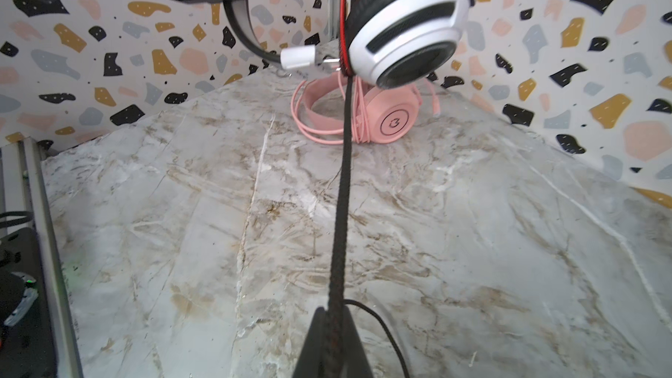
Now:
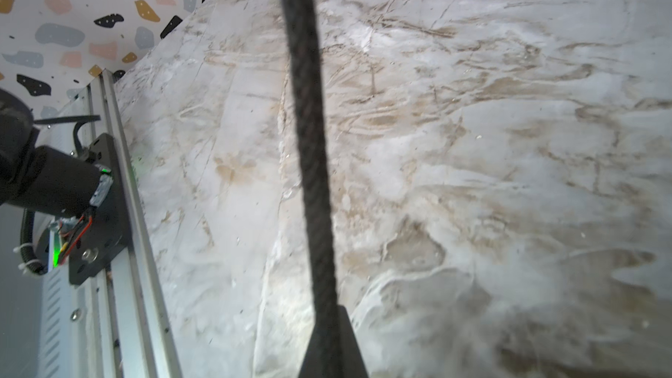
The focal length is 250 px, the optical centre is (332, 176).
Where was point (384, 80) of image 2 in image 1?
[322, 246]
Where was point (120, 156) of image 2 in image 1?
[46, 260]
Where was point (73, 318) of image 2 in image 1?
out of view
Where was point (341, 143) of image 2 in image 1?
[288, 293]
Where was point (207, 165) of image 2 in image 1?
[162, 291]
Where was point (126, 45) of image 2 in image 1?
[67, 120]
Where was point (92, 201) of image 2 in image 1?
[8, 321]
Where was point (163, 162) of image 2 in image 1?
[108, 279]
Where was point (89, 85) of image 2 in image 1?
out of view
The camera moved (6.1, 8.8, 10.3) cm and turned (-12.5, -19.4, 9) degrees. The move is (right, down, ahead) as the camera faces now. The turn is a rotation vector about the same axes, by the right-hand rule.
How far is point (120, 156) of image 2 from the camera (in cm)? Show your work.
Match in image 1: (46, 260)
Lens distortion: small
Corrected for the turn = (46, 260) rotated by (12.5, 19.4, -9) degrees = (207, 216)
Shift in x = 207 - 120 = 87 px
Pixels from centre = 207 - 332 = -125 px
Depth = (focal length · move right - pixels from centre · move ahead) / shift = (250 · 6.1 - (-125) · 10.3) / 87 = (1525 - (-1287.5)) / 87 = 2812.5 / 87 = 32.3 cm
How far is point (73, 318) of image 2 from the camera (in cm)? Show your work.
Match in image 1: out of view, so can't triangulate
Depth by eye ≈ 23.3 cm
